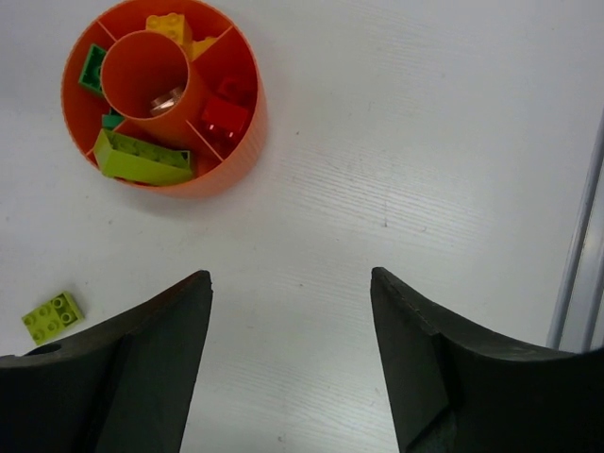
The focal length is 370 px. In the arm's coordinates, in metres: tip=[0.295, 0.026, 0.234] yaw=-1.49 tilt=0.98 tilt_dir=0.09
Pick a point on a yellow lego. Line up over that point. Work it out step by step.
Yellow lego: at (173, 25)
Going straight down, the gripper lands at: (303, 271)
Gap right in the image: about -0.098 m
Gap up in the image: about 0.194 m
Image right, in the arm's axes = (cos(yaw), sin(yaw)) = (cos(-1.49), sin(-1.49)) = (0.081, -0.997)
Image up, in the arm's axes = (-sin(yaw), cos(yaw)) = (0.997, 0.081)
Move = gap right * image right + gap up * image up = -0.098 * (0.081, -0.997) + 0.194 * (0.997, 0.081) = (0.185, 0.113) m
New position = tip + move = (0.295, 0.026) + (0.185, 0.113) = (0.480, 0.139) m
Length of the move = sqrt(0.185^2 + 0.113^2) = 0.217 m
Already lined up (within 0.02 m)? 0.217 >= 0.02, so no
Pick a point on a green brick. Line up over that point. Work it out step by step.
Green brick: at (59, 313)
Going straight down, the gripper lands at: (303, 271)
Gap right in the image: about -0.229 m
Gap up in the image: about -0.037 m
Image right, in the arm's axes = (cos(yaw), sin(yaw)) = (cos(-1.49), sin(-1.49)) = (0.081, -0.997)
Image up, in the arm's axes = (-sin(yaw), cos(yaw)) = (0.997, 0.081)
Move = gap right * image right + gap up * image up = -0.229 * (0.081, -0.997) + (-0.037) * (0.997, 0.081) = (-0.055, 0.225) m
New position = tip + move = (0.295, 0.026) + (-0.055, 0.225) = (0.240, 0.251) m
Length of the move = sqrt((-0.055)^2 + 0.225^2) = 0.232 m
Already lined up (within 0.02 m)? 0.232 >= 0.02, so no
